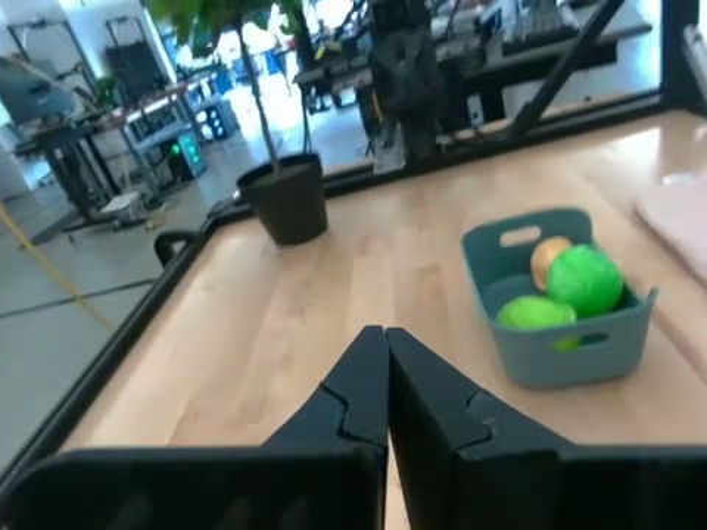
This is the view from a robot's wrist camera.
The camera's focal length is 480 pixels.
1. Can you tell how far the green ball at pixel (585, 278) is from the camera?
About 32.6 centimetres
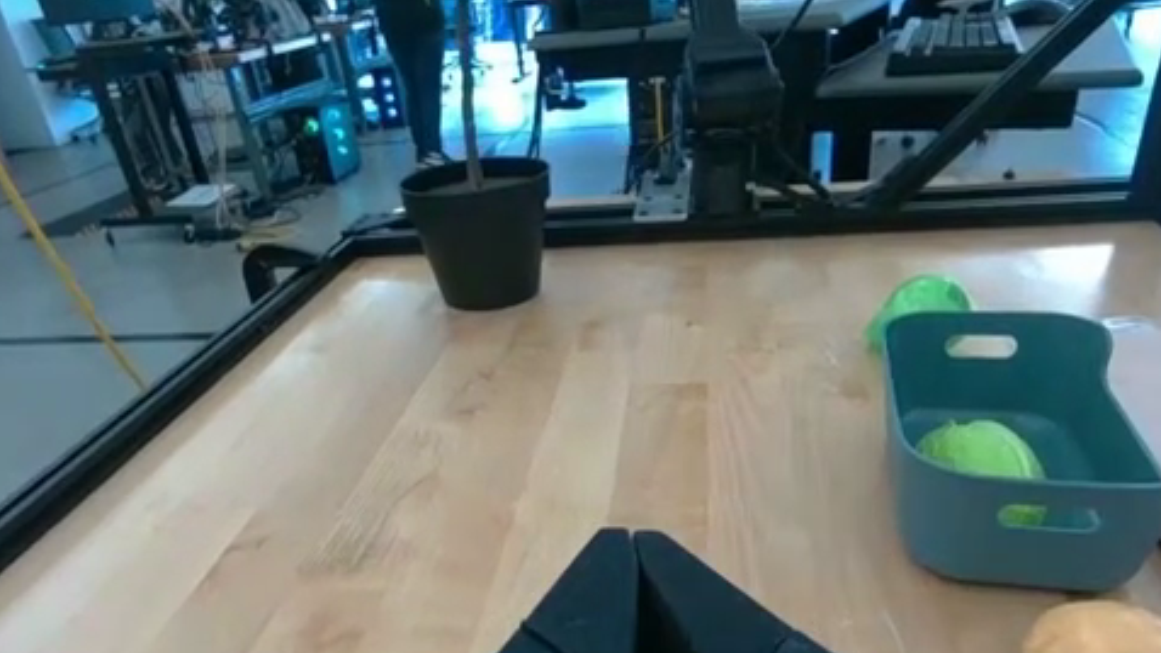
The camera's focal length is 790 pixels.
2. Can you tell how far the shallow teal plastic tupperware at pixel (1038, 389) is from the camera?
About 40.2 centimetres
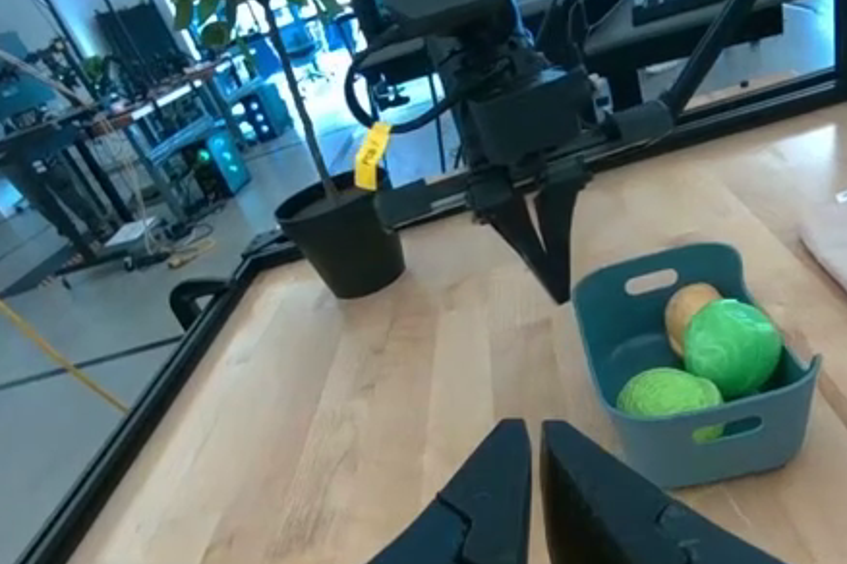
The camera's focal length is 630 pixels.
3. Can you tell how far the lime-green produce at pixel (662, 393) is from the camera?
About 31.6 centimetres
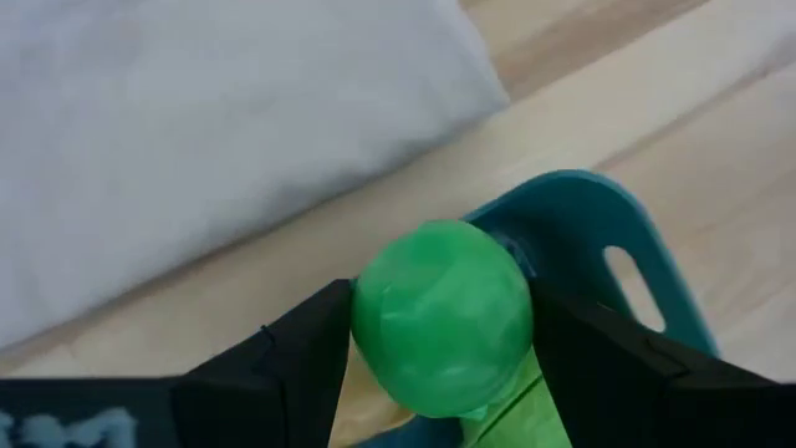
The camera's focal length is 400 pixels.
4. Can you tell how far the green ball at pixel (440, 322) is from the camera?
About 7.7 centimetres
